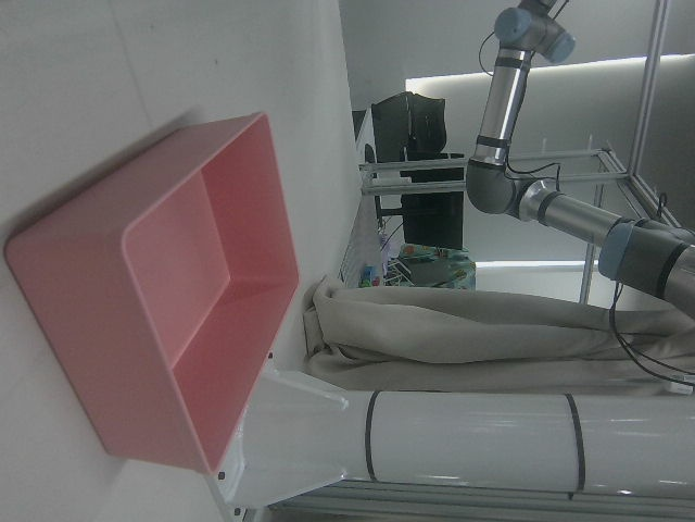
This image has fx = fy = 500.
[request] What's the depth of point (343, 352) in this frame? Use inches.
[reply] About 42.2 inches
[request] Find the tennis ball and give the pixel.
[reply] I can't answer that: there isn't a tennis ball in the photo.
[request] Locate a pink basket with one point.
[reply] (64, 326)
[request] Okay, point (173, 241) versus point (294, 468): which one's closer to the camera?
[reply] Point (173, 241)
